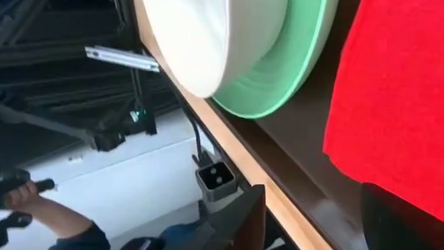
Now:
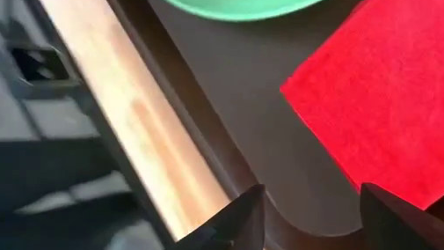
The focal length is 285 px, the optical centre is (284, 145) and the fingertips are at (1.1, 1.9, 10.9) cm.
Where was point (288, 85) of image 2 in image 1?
[327, 149]
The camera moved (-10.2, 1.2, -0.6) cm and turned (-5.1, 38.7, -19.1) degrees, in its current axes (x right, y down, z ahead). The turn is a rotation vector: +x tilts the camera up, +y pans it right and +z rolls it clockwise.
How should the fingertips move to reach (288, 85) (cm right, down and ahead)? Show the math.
In image 1: (327, 149)
Lens distortion: small
Corrected for the turn = (327, 149) rotated by (5.1, -38.7, 19.1) degrees = (123, 101)
Disparity in x = 123 - 288 = -165 px
Pixels from centre = 123 - 284 = -161 px
Depth = (focal length × move right - pixels from centre × move ahead) / disparity = (285 × (-10.2) - (-161) × (-0.6)) / (-165) = (-2907 - 96.6) / (-165) = -3003.6 / (-165) = 18.2 cm
Right of the camera = (x - centre x) × depth / focal length = (288 - 284) × 18.2 / 285 = 0.3 cm
Down from the camera = (y - centre y) × depth / focal length = (85 - 145) × 18.2 / 285 = -3.8 cm
Offset = (right, down, depth) - fingertips = (0.3, -3.8, 18.2) - (1.1, 1.9, 10.9) = (-0.8, -5.7, 7.3) cm
Between the fingers? no
